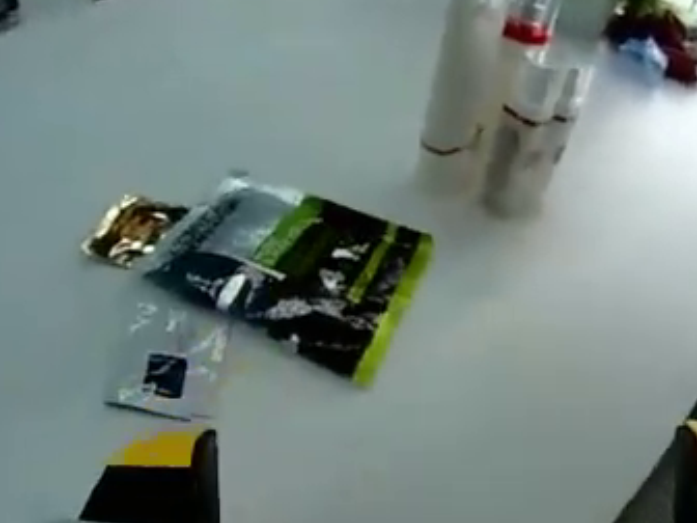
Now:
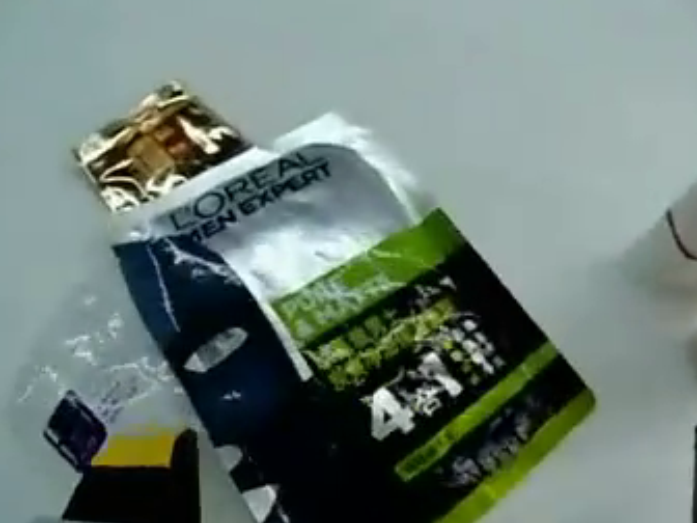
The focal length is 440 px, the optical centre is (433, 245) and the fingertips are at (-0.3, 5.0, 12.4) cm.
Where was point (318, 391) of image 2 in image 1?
[290, 280]
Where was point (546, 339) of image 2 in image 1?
[388, 222]
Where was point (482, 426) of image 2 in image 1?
[379, 268]
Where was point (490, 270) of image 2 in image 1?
[344, 206]
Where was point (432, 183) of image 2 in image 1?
[296, 186]
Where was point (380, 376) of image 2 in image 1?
[317, 264]
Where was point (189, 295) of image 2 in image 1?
[204, 273]
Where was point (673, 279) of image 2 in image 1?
[449, 177]
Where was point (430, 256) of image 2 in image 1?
[312, 213]
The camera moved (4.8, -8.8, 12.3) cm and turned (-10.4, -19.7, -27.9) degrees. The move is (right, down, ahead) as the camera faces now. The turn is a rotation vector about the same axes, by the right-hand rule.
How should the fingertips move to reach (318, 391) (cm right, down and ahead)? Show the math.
In image 1: (290, 280)
Lens distortion: small
With the camera's turn undone = (290, 280) rotated by (10.4, 19.7, 27.9) degrees = (459, 170)
Parallax in y = 170 - 391 = -221 px
Pixels from centre = 170 - 245 = -75 px
Depth = (focal length · move down - pixels from centre · move ahead) / parallax = (440 · (-8.8) - (-75) · 12.3) / (-221) = (-3872 - (-922.5)) / (-221) = -2949.5 / (-221) = 13.3 cm
Right of the camera ≈ -3.7 cm
Down from the camera ≈ 4.7 cm
Offset = (right, down, depth) - fingertips = (-3.7, 4.7, 13.3) - (-0.3, 5.0, 12.4) = (-3.4, -0.3, 0.9) cm
If I closed now, would that point be between the fingertips? maybe
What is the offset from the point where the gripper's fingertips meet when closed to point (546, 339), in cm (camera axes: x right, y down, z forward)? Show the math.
In image 1: (388, 222)
Lens distortion: small
With the camera's turn undone = (388, 222) rotated by (10.4, 19.7, 27.9) degrees = (574, 159)
Parallax in y = 159 - 339 = -180 px
Pixels from centre = 159 - 245 = -86 px
Depth = (focal length · move down - pixels from centre · move ahead) / parallax = (440 · (-8.8) - (-86) · 12.3) / (-180) = (-3872 - (-1057.8)) / (-180) = -2814.2 / (-180) = 15.6 cm
Right of the camera = (x - centre x) · depth / focal length = (546 - 433) · 15.6 / 440 = 4.0 cm
Down from the camera = (y - centre y) · depth / focal length = (339 - 245) · 15.6 / 440 = 3.3 cm
Offset = (right, down, depth) - fingertips = (4.0, 3.3, 15.6) - (-0.3, 5.0, 12.4) = (4.3, -1.7, 3.2) cm
If I closed now, would that point be between the fingertips? no
